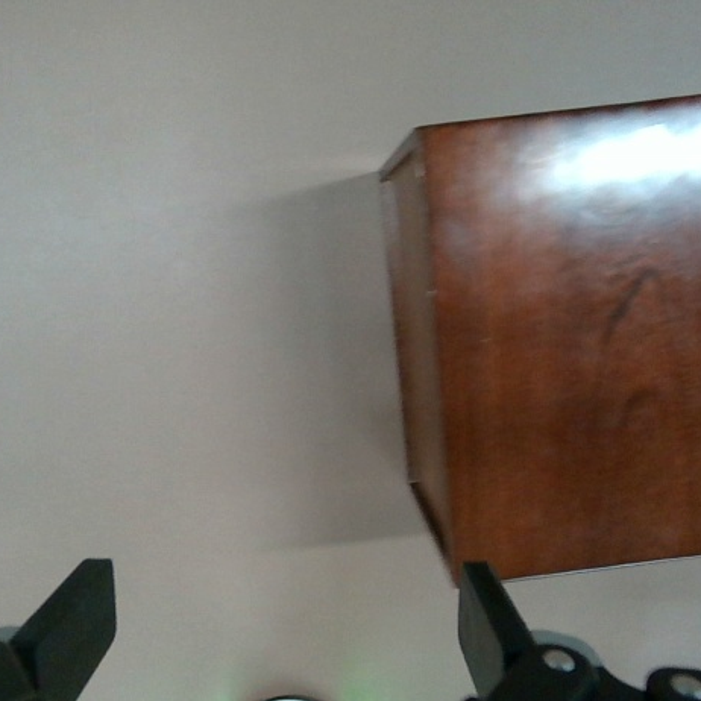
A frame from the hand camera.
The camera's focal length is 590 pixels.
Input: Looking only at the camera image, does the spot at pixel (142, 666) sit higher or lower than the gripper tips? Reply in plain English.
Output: In the camera image, the spot at pixel (142, 666) appears lower than the gripper tips.
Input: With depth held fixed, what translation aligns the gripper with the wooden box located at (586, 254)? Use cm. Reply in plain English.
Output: Depth aside, aligning with the wooden box located at (586, 254) needs a move of 19.5 cm to the right and 12.2 cm up.
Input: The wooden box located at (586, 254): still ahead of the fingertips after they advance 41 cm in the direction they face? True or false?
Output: false
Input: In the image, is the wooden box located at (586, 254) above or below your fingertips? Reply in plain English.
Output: The wooden box located at (586, 254) appears above the fingertips in the image.
